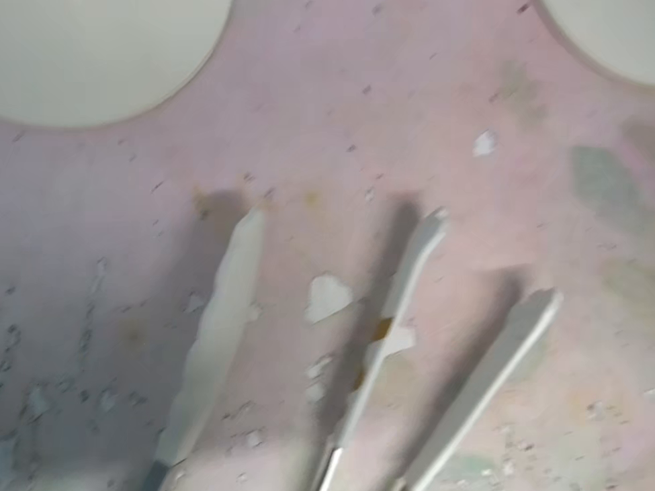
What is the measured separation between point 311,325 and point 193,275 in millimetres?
51

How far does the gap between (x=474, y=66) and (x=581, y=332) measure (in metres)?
0.128

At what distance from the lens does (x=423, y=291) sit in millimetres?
198

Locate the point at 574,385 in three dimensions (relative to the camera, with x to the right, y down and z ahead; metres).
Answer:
(0.117, 0.062, 0.201)

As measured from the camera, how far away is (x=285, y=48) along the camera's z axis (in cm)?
21.0

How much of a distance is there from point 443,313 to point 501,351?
31 mm

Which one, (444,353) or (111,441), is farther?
(444,353)

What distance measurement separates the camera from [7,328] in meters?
0.172

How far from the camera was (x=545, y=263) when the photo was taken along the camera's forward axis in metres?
0.210

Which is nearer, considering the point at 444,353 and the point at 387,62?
the point at 444,353

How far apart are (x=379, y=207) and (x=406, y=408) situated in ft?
0.273

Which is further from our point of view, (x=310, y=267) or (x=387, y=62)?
(x=387, y=62)

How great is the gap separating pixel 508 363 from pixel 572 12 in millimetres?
161

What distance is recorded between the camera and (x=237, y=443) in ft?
0.573

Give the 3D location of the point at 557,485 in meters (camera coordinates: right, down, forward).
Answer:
(0.107, 0.104, 0.191)

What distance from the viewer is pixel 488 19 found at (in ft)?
0.746

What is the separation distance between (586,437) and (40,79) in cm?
27.0

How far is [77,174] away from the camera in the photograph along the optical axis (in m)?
0.186

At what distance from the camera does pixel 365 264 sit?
0.197m

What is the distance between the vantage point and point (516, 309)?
0.664 feet

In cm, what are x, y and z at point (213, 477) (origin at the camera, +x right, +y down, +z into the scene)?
(-4.5, 8.6, 17.1)
